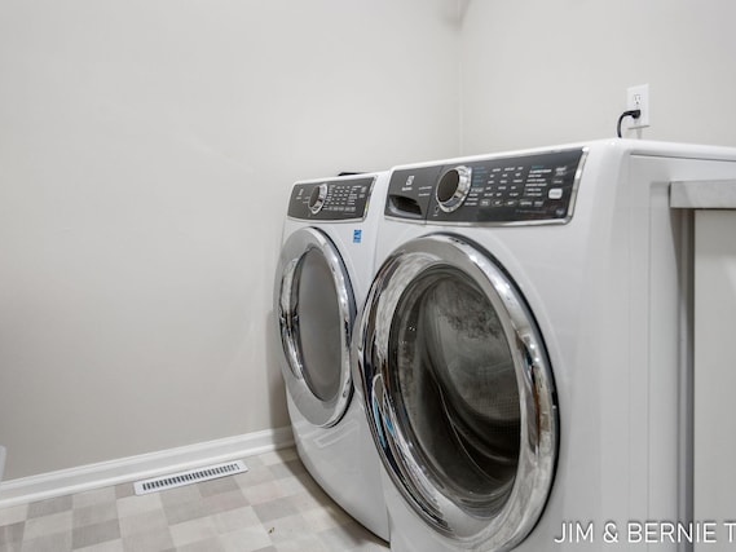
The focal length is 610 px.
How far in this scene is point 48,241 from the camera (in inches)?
74.7

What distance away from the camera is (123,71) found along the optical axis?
1.95 m

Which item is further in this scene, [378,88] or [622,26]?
[378,88]

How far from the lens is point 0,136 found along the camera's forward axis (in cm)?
182

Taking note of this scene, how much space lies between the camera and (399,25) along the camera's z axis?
7.92 ft

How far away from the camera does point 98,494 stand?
76.3 inches

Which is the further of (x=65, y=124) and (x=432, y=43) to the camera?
(x=432, y=43)

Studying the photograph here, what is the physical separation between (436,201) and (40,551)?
1378 mm

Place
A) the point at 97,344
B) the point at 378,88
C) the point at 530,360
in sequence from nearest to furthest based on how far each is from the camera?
the point at 530,360, the point at 97,344, the point at 378,88

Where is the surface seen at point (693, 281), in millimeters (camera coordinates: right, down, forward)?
(553, 9, 1021)

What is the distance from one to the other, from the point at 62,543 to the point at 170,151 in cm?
120

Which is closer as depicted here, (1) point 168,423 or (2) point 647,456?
(2) point 647,456

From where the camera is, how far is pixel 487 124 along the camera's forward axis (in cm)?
246

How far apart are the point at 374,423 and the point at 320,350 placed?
0.50 m

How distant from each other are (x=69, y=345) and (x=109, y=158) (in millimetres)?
603

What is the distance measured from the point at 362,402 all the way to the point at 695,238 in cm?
81

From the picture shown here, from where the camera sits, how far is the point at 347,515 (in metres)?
1.75

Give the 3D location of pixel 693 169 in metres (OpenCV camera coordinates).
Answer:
(0.55, -0.18, 1.02)

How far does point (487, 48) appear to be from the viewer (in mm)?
2413

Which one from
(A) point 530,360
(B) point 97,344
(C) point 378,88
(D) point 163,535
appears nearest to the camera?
(A) point 530,360

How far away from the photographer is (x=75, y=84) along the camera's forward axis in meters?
1.90

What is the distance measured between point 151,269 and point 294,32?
978mm

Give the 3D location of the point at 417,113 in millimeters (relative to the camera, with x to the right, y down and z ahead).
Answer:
(202, -667, 2495)
